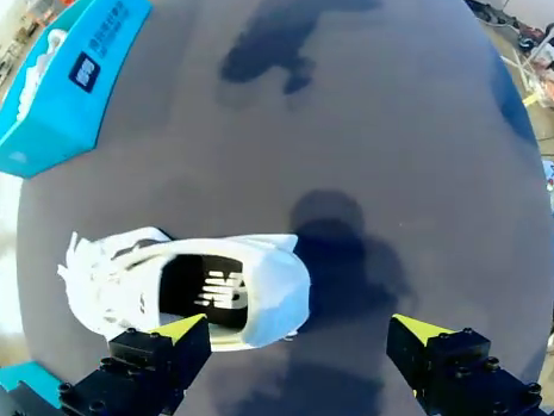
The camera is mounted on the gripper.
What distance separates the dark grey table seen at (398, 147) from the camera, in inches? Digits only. 9.1
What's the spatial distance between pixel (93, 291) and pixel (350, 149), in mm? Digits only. 279
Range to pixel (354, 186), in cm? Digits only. 23.1
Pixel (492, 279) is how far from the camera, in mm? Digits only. 186
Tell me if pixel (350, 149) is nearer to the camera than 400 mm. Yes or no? Yes
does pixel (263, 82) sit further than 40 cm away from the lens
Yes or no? No
